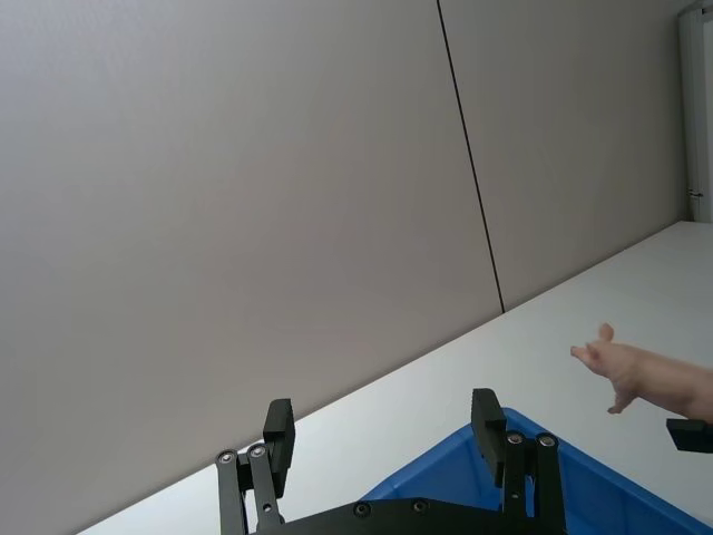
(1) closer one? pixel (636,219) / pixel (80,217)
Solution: pixel (80,217)
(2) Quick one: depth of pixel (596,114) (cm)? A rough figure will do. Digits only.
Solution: 70
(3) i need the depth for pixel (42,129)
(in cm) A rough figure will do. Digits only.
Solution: 43
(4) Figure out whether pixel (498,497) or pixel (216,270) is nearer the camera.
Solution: pixel (498,497)
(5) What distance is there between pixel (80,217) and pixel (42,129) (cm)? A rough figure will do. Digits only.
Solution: 9
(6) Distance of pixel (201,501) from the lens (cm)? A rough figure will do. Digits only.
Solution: 49
